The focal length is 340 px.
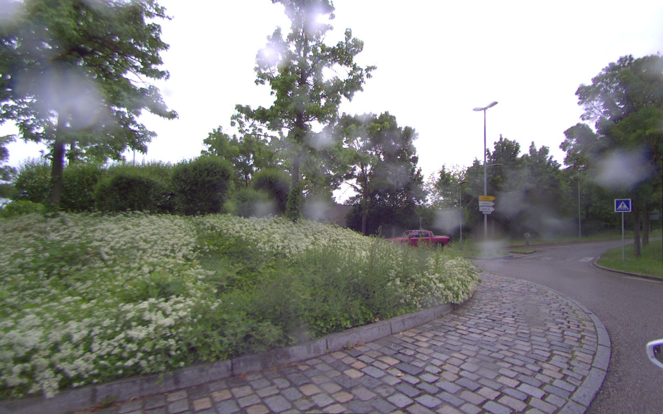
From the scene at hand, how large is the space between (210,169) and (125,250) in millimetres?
5863

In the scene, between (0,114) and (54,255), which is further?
(0,114)

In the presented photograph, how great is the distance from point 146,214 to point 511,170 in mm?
36589

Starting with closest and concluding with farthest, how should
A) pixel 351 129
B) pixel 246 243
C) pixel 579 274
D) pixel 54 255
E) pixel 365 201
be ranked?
pixel 54 255 → pixel 246 243 → pixel 351 129 → pixel 579 274 → pixel 365 201

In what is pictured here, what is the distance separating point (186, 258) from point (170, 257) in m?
0.24

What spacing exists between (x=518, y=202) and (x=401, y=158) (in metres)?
17.7

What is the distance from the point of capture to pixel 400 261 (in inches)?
220

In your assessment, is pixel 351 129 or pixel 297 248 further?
pixel 351 129

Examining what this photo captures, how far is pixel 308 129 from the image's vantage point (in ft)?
28.6

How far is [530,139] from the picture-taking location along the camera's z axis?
4243 centimetres

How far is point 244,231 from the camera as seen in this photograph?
7.27 m

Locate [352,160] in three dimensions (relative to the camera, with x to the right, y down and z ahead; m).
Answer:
(0.52, -1.35, 9.75)

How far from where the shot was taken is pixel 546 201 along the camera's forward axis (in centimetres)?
3975

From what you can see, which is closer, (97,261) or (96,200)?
(97,261)

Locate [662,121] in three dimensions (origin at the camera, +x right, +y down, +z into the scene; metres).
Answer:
(13.64, -3.51, 14.14)

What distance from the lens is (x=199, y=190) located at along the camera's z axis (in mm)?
9973

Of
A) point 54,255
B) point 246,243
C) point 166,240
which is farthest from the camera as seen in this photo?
point 246,243

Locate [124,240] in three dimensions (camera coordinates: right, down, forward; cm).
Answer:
(-331, 47, 536)

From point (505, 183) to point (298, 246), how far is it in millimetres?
32657

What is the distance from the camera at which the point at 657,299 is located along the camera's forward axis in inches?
290

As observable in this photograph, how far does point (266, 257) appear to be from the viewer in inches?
238

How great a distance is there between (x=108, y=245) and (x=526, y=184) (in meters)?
39.0

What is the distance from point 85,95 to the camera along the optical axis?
552 cm
